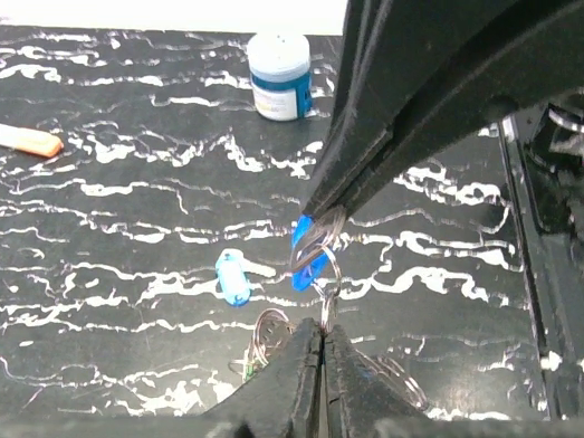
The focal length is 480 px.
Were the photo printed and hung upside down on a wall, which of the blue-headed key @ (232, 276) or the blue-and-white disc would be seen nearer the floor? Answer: The blue-and-white disc.
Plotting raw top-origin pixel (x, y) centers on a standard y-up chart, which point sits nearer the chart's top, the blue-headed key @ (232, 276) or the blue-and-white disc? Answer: The blue-headed key.
